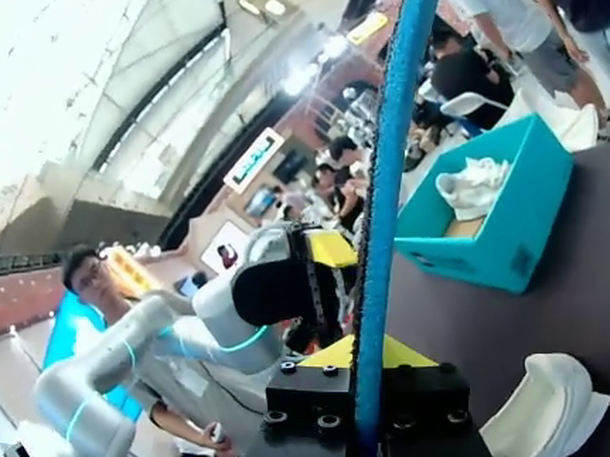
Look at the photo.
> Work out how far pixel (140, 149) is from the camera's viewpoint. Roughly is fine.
Around 560 cm.
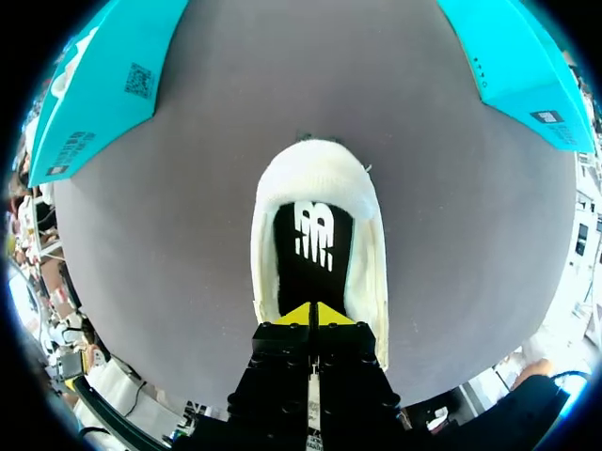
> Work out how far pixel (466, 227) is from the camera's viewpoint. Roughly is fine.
Around 19 cm.
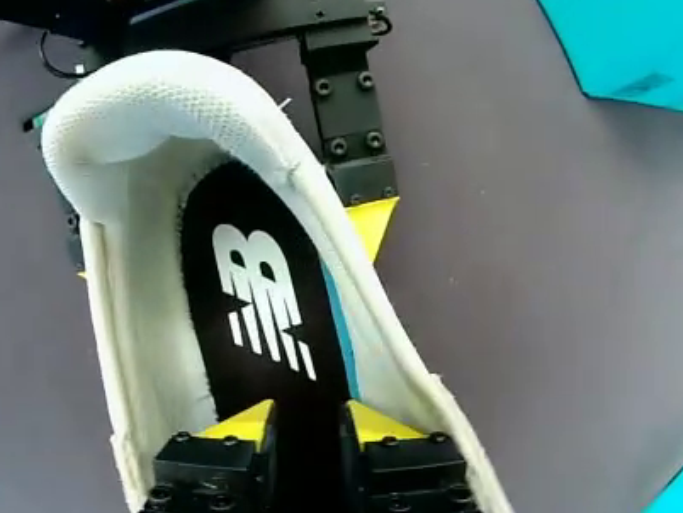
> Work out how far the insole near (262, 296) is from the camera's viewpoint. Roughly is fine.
Around 13 cm.
